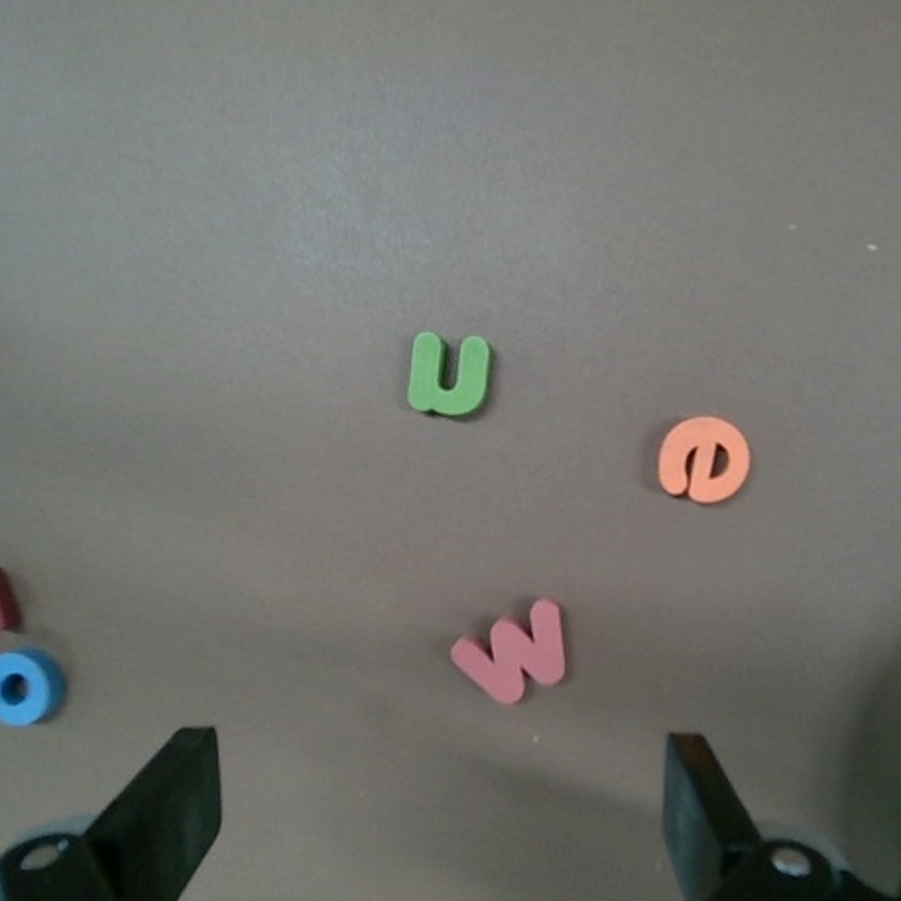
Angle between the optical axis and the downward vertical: 10 deg
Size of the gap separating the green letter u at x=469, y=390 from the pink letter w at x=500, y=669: 0.061 m
